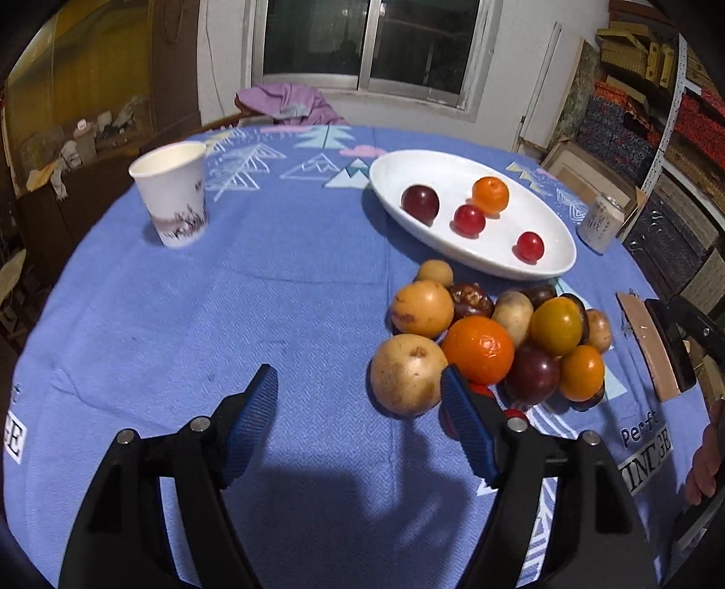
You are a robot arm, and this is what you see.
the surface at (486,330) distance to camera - 14 cm.
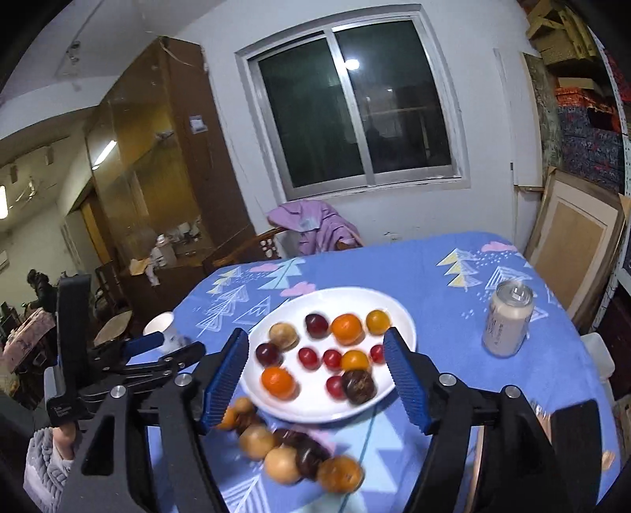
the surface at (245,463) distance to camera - 21 cm.
